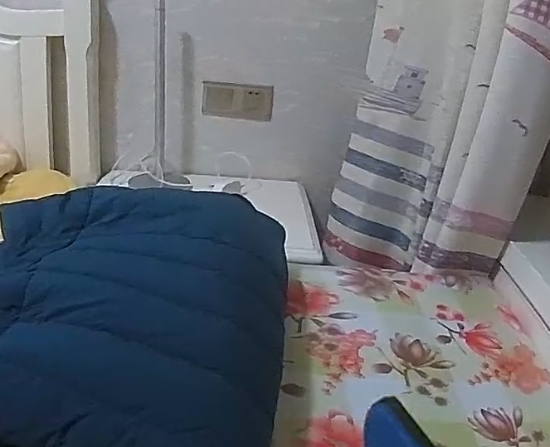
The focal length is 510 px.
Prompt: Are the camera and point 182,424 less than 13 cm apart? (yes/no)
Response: no

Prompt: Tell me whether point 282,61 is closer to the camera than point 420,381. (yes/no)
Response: no

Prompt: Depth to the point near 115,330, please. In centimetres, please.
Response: ~30.0 cm

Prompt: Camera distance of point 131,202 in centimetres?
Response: ~46.7 cm

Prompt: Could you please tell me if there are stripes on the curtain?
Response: Yes, the curtain has horizontal stripes on its lower part.

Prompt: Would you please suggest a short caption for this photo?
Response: A cozy bedroom corner

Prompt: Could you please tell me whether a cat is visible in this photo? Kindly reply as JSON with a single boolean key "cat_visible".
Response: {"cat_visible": false}

